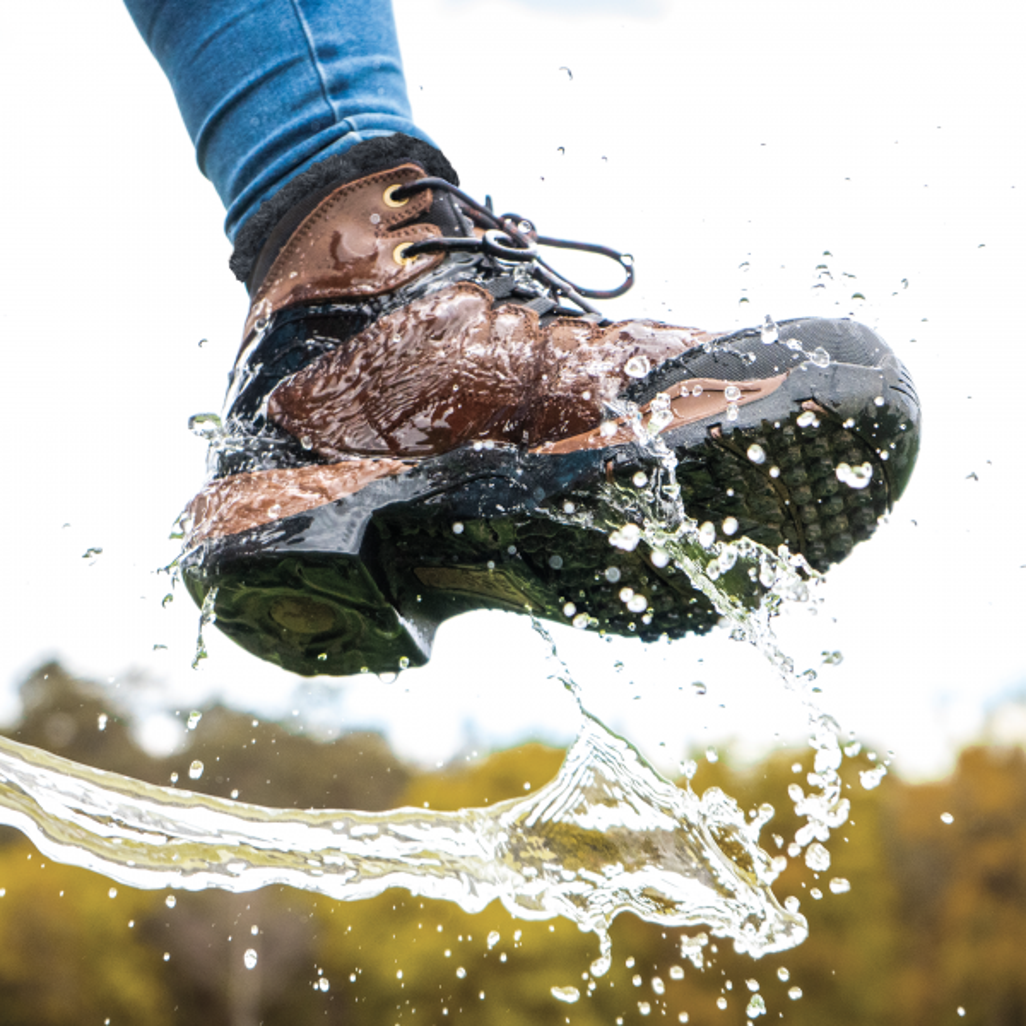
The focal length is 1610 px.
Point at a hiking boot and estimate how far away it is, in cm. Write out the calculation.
Location: (500, 428)
Opposite edges: (223, 423), (915, 448)
Span in the image = √((915 − 223)² + (448 − 423)²) = 692 px
True span ≈ 26.3 cm
Depth = focal length × true span / span in the image = 1610 × 26.3 / 692 = 61.2 cm
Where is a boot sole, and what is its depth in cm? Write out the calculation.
Location: (546, 561)
Opposite edges: (197, 602), (915, 438)
Span in the image = √((915 − 197)² + (602 − 438)²) = 736 px
True span ≈ 27.2 cm
Depth = focal length × true span / span in the image = 1610 × 27.2 / 736 = 59.5 cm
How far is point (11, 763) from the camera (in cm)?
81.3
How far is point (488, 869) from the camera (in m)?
0.837
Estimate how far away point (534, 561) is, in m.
0.610
